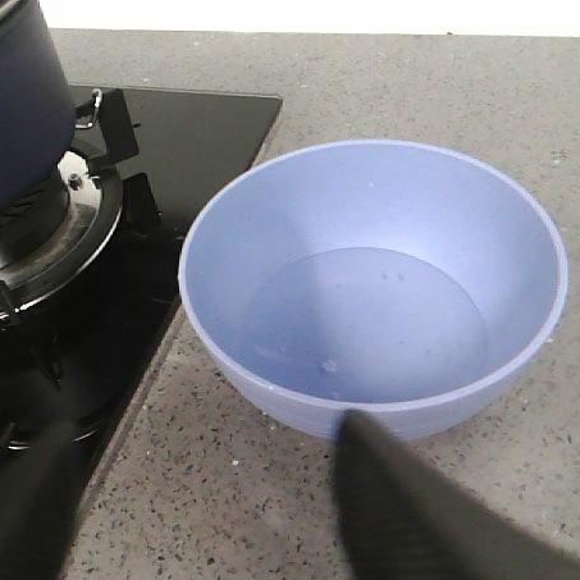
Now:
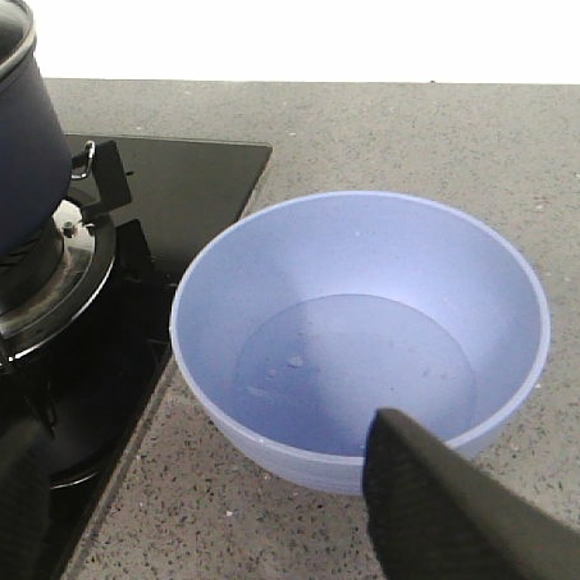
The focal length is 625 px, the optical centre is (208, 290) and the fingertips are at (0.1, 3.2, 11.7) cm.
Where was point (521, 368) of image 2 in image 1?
[534, 322]
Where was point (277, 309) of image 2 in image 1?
[287, 261]
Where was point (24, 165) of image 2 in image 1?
[27, 113]
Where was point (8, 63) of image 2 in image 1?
[2, 11]
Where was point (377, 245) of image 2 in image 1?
[390, 197]
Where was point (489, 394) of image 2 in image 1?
[500, 347]
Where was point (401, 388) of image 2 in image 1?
[411, 341]
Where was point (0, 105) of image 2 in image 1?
out of view
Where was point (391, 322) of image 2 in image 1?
[402, 275]
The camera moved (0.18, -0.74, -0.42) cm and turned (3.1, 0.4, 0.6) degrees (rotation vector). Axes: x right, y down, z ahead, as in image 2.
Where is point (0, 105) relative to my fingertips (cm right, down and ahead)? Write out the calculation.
Match in image 1: out of view, so can't triangulate
Depth by eye: about 29.0 cm
Right of the camera = (x - centre x) * depth / focal length = (0 - 208) * 29.0 / 625 = -9.7 cm
Down from the camera = (y - centre y) * depth / focal length = (105 - 290) * 29.0 / 625 = -8.6 cm
From the fingertips = (right, down, depth) - fingertips = (-9.7, -8.6, 29.0) - (0.1, 3.2, 11.7) = (-9.8, -11.8, 17.3) cm
Between the fingers? no
